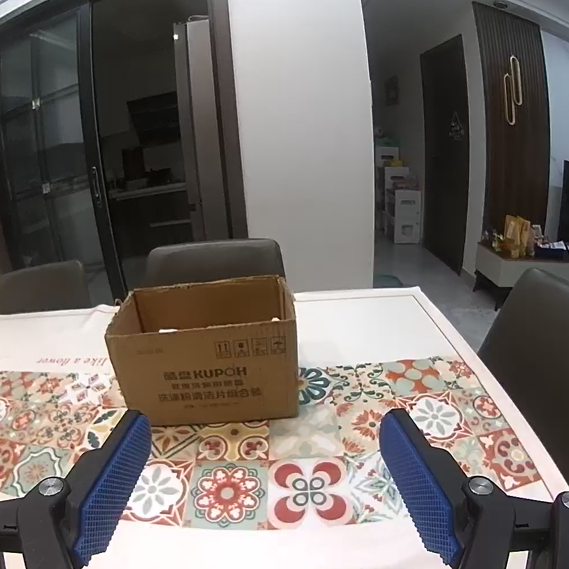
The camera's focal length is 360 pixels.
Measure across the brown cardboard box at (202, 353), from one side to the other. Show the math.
Physical span ≈ 20.6 cm
Opposite edges: (195, 283), (210, 423)
Span in the image = √((210 - 195)² + (423 - 283)²) = 141 px
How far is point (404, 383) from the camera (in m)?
0.510
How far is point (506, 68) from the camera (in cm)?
163.3
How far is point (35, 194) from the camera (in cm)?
161.8
